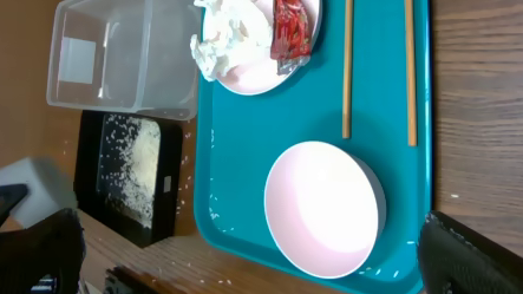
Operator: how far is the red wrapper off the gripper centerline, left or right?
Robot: Right by 1.8 inches
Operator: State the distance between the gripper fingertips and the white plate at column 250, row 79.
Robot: About 15.0 inches
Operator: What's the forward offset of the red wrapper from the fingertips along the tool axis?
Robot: About 12.9 inches
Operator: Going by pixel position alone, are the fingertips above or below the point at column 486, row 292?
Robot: Above
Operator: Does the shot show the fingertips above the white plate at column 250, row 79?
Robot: No
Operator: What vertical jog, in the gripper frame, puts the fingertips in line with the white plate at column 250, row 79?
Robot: Down by 4.4 inches
